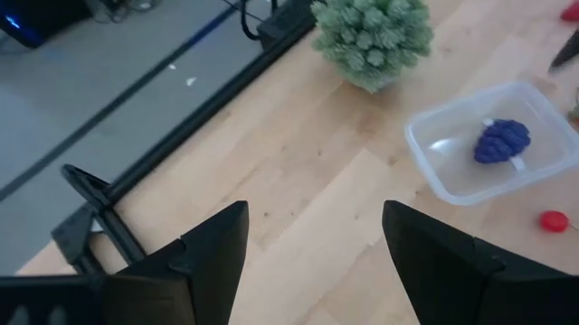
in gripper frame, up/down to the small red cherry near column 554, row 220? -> Moving 116 mm down aligns it.
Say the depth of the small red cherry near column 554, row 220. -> Maybe 328 mm.
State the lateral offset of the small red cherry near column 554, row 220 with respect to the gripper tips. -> 286 mm to the right to line up with the small red cherry near column 554, row 220.
